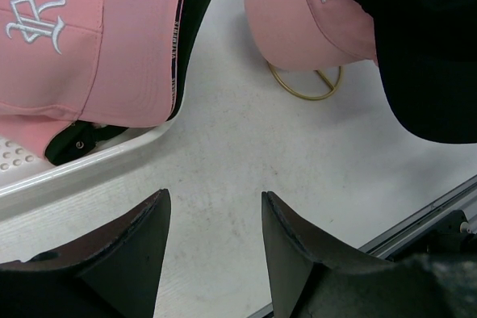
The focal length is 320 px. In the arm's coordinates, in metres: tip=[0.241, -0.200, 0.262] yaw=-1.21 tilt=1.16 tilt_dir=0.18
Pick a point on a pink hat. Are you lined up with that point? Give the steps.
Pink hat: pixel (308, 27)
Going straight down, the gripper lands at: (146, 219)
Error right in the picture: about 0.147 m
Error up in the picture: about 0.213 m
Picture right, in the arm's axes = (cos(yaw), sin(yaw)) = (cos(-1.21), sin(-1.21)) = (0.353, -0.936)
Picture up, in the arm's axes = (-sin(yaw), cos(yaw)) = (0.936, 0.353)
Move = error right * picture right + error up * picture up = 0.147 * (0.353, -0.936) + 0.213 * (0.936, 0.353) = (0.251, -0.062) m
Goal = tip + move = (0.241, -0.200) + (0.251, -0.062) = (0.492, -0.262) m
Distance to move = sqrt(0.251^2 + (-0.062)^2) = 0.259 m
Lined up (within 0.02 m)? 0.259 >= 0.02, so no
